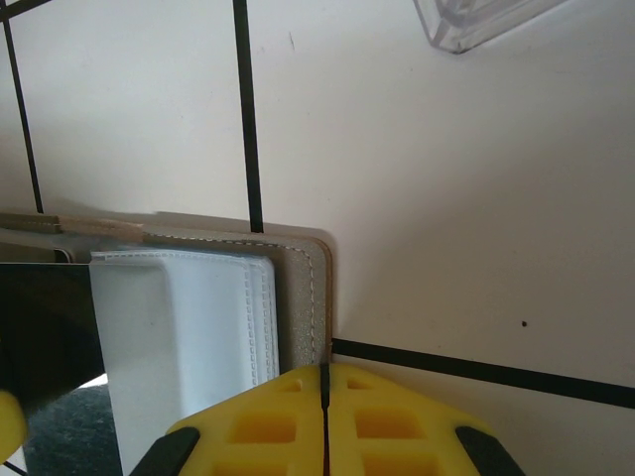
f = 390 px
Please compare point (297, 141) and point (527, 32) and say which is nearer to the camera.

point (527, 32)

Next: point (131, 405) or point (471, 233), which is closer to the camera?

point (471, 233)

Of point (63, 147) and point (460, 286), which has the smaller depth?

point (460, 286)

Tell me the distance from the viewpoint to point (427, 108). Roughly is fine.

3 inches

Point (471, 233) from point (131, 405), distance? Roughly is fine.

4 inches

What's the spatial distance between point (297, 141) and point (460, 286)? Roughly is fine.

2 inches

